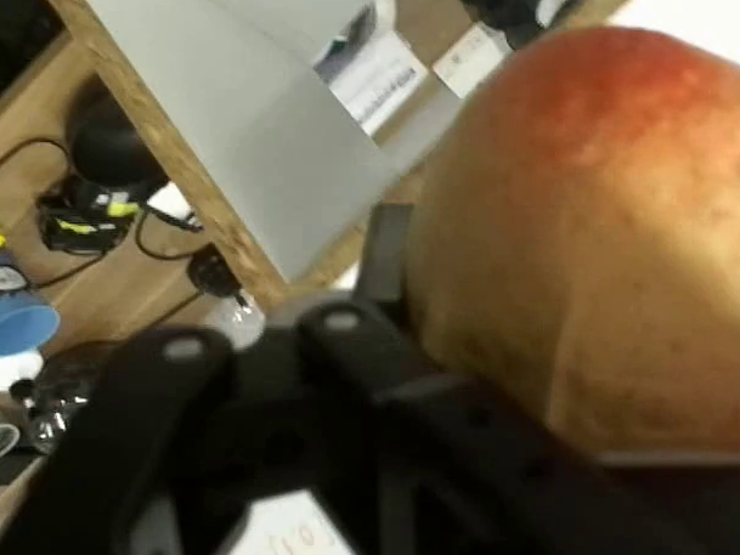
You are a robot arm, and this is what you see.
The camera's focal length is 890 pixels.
> So how far away from us is the surface at (671,462) in this picture?
About 3.7 in from the camera.
> does the camera sit more than 9 in from the surface at (77,440)
nope
> If I drew a straight line from the surface at (185,371) to the surface at (43,316), how long would it be?
It comes to 39.4 in.
> Which one is closer to the lens, the surface at (185,371) or the surface at (43,316), in this image?
the surface at (185,371)
> So how far away from us is the surface at (588,217) in this picture?
4.4 in, roughly.
> For this image, determine the depth of the surface at (583,264).
About 4.4 in from the camera.
> Give me the range from the camera to the surface at (414,332).
5.1 in from the camera.
